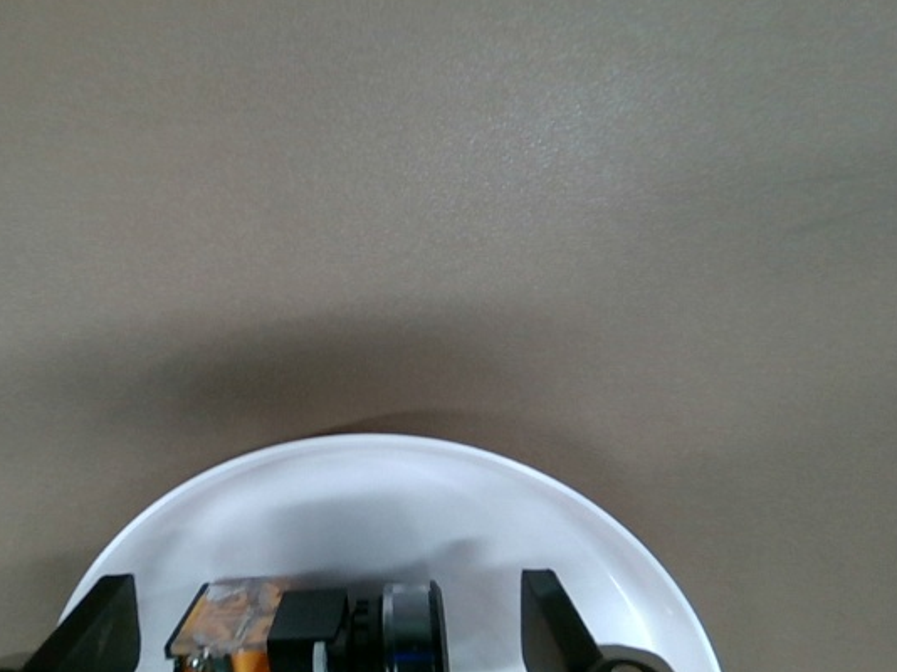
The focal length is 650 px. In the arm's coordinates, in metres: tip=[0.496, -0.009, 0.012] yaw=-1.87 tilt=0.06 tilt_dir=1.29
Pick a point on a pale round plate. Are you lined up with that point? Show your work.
Pale round plate: pixel (358, 511)
Where the gripper would land: (335, 556)
Offset right in the image: about 0.007 m
Offset up in the image: about 0.014 m
Image right, in the arm's axes = (cos(yaw), sin(yaw)) = (cos(-1.87), sin(-1.87)) = (-0.295, -0.956)
Image up, in the arm's axes = (-sin(yaw), cos(yaw)) = (0.956, -0.295)
Move = offset right * image right + offset up * image up = 0.007 * (-0.295, -0.956) + 0.014 * (0.956, -0.295) = (0.011, -0.011) m
New position = tip + move = (0.496, -0.009) + (0.011, -0.011) = (0.507, -0.020) m
Distance to move = sqrt(0.011^2 + (-0.011)^2) = 0.016 m
Lined up (within 0.02 m)? 0.016 < 0.02, so yes
